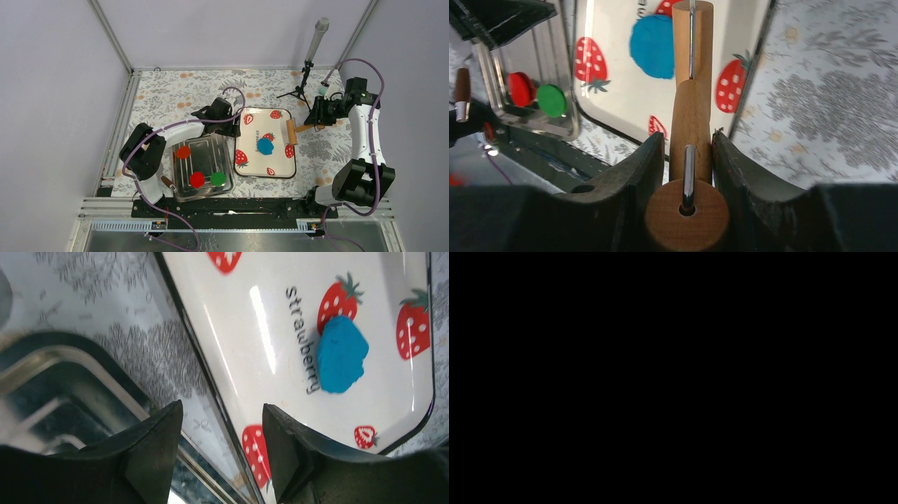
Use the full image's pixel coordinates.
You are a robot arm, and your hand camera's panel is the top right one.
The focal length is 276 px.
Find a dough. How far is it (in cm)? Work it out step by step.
Position in the image: (651, 46)
Edges: (649, 15), (652, 77)
Size in pixels = √((652 - 649)² + (77 - 15)²) = 62 px
Real size ≈ 8.0 cm
Depth = focal length · real size / size in pixels = 276 · 8.0 / 62 = 35.6 cm
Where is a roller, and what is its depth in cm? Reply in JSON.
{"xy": [692, 43], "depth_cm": 19.9}
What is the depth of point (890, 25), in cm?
24.6
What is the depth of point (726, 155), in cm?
10.5
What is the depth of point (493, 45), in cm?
30.2
